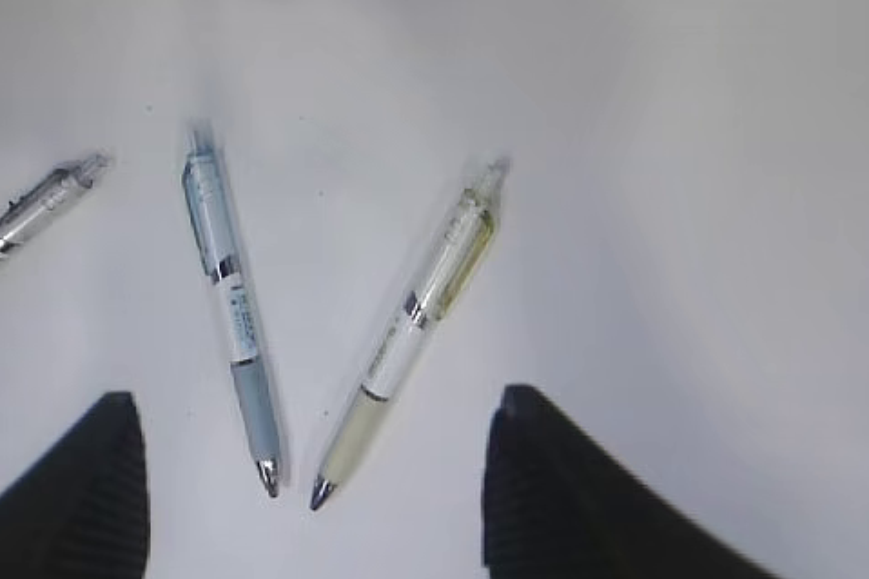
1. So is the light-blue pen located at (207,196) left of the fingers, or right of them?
left
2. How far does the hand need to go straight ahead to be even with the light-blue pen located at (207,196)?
~220 mm
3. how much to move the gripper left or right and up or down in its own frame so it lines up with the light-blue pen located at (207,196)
left by 35 mm, down by 58 mm
